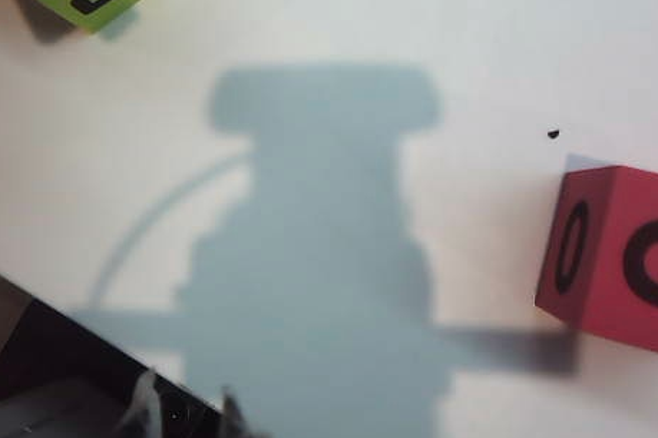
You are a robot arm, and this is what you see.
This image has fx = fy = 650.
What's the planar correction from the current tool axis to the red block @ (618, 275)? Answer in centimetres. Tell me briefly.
Go 11.4 cm right and 4.6 cm down.

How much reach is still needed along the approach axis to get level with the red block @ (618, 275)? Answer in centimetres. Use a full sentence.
The gripper's remaining advance to be level with the red block @ (618, 275) is 8.2 cm.

